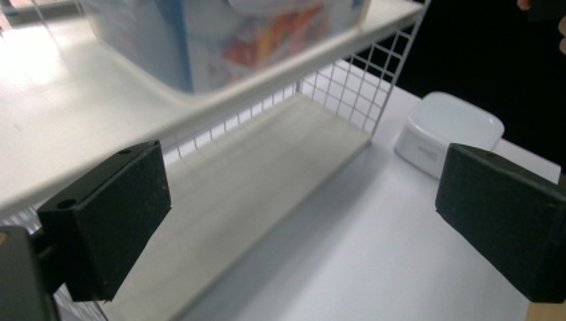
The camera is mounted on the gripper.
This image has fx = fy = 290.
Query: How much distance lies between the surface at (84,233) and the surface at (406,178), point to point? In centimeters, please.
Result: approximately 41.3cm
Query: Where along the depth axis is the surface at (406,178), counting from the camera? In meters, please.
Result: approximately 0.411m
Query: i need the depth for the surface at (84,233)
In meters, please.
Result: approximately 0.059m
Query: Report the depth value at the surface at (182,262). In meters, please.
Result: approximately 0.283m
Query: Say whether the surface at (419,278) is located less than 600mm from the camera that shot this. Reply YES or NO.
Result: YES
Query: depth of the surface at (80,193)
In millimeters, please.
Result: approximately 62mm
